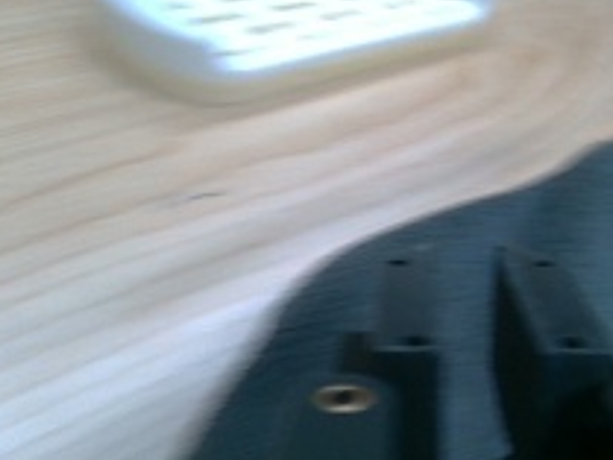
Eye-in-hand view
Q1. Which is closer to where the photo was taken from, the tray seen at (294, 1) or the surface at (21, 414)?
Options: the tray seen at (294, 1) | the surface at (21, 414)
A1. the surface at (21, 414)

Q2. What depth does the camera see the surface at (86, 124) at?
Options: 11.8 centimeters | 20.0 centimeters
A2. 20.0 centimeters

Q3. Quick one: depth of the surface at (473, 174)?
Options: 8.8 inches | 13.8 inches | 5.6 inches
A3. 8.8 inches

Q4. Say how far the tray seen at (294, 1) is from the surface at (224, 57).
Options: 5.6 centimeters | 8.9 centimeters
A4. 5.6 centimeters

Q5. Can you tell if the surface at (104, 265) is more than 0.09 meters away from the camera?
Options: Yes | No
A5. Yes

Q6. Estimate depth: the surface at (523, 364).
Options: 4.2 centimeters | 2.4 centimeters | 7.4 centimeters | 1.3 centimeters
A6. 7.4 centimeters

